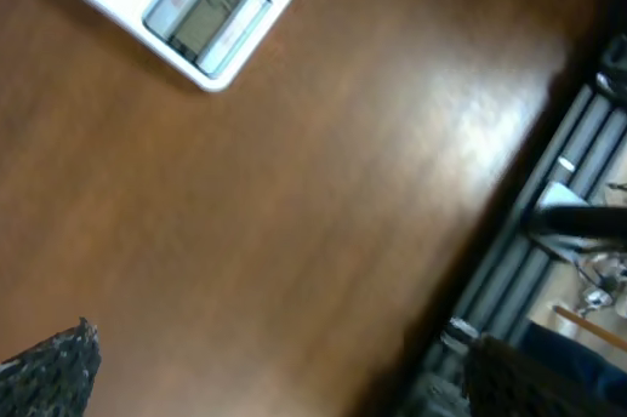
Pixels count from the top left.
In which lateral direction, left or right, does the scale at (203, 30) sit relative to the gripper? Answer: Left, judging by the image.
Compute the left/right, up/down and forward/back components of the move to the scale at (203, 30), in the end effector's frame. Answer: Shift 55mm left, 67mm up and 209mm forward.
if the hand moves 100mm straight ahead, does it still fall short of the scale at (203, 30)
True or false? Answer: True.
